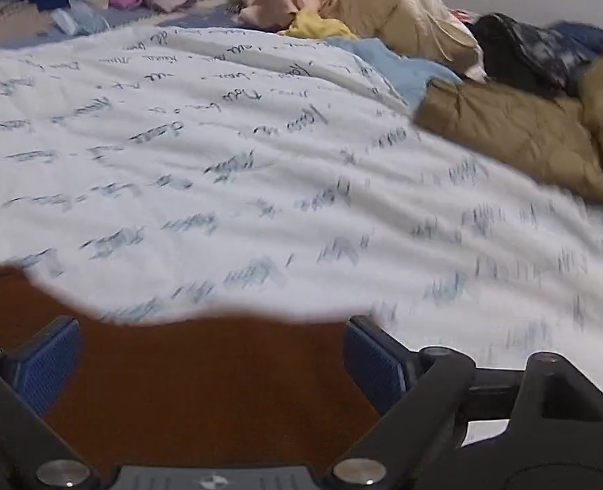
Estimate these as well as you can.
<question>How far does the camera sit from the spot at [593, 17]?</question>
<answer>1609 millimeters</answer>
<question>Could you tell me how far apart the spot at [271, 68] and the spot at [593, 17] really are?</question>
<answer>1715 millimeters</answer>
<question>Depth to the spot at [165, 402], please.</question>
<answer>240 millimeters</answer>
